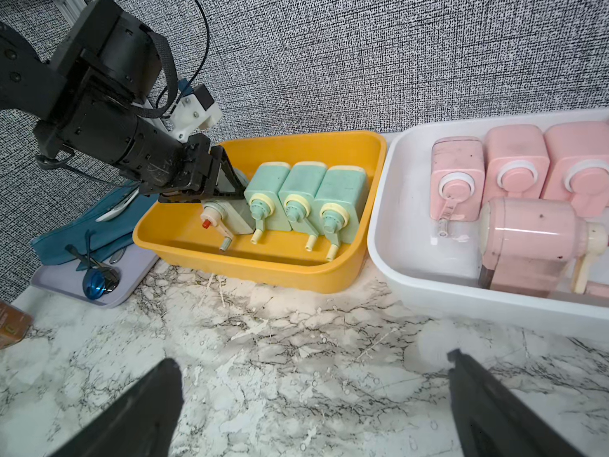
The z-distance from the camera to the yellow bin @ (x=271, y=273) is thirty-two centimetres.
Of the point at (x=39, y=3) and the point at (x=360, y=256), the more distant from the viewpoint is the point at (x=39, y=3).
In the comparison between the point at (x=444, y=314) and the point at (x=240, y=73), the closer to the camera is the point at (x=444, y=314).
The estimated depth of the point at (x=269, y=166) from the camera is forty centimetres.
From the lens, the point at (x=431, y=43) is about forty-four centimetres away.
